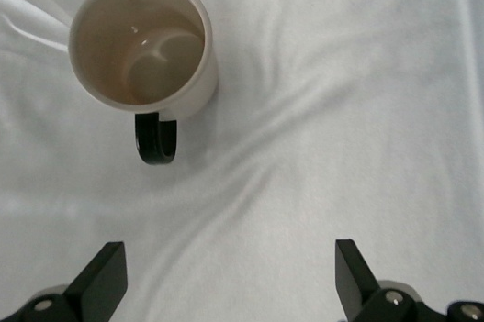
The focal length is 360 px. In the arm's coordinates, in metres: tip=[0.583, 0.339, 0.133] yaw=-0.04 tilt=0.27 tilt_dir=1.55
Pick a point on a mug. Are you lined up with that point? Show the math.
Mug: at (143, 46)
Going straight down, the gripper lands at: (241, 213)
Gap right in the image ≈ -0.084 m
Gap up in the image ≈ 0.143 m
Image right, in the arm's axes = (cos(yaw), sin(yaw)) = (cos(-0.04), sin(-0.04)) = (0.999, -0.040)
Image up, in the arm's axes = (-sin(yaw), cos(yaw)) = (0.040, 0.999)
Move = gap right × image right + gap up × image up = -0.084 × (0.999, -0.040) + 0.143 × (0.040, 0.999) = (-0.078, 0.146) m
Goal = tip + move = (0.583, 0.339) + (-0.078, 0.146) = (0.505, 0.485) m
Length of the move = √((-0.078)² + 0.146²) = 0.166 m
Lined up (within 0.02 m)? 0.166 ≥ 0.02, so no
